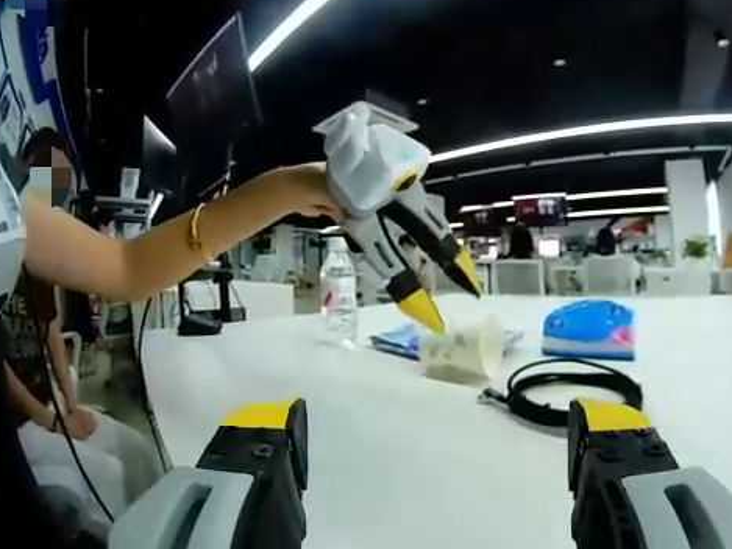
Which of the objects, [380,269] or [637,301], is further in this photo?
[637,301]

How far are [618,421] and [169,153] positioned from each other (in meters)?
2.05

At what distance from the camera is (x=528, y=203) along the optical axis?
3848 millimetres

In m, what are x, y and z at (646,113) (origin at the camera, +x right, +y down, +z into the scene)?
(3.519, -2.109, 2.750)

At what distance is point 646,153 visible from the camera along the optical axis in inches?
142.05

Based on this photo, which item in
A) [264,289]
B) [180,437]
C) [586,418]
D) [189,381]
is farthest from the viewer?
[264,289]

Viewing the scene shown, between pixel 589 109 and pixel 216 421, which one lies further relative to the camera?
pixel 589 109

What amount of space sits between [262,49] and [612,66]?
341.6 cm

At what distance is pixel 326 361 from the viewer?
0.46 metres

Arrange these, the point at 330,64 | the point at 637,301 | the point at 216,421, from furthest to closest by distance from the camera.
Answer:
1. the point at 330,64
2. the point at 637,301
3. the point at 216,421

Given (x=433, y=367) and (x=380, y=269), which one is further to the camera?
(x=433, y=367)

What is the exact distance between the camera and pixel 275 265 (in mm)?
2998

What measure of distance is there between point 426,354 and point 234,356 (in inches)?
11.43

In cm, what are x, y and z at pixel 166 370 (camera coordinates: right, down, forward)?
(-27.5, 12.9, 37.7)

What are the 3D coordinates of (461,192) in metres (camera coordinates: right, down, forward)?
(1.619, -1.417, 5.440)

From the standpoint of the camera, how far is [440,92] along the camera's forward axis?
132.71 inches

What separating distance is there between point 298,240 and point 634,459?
6.13 m

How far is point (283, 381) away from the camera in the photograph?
37.2 centimetres

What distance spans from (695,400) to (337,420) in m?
0.33

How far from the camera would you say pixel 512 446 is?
0.20 metres

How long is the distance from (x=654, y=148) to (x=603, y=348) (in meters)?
5.54

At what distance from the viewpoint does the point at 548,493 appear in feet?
0.45

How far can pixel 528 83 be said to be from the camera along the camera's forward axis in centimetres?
292.3
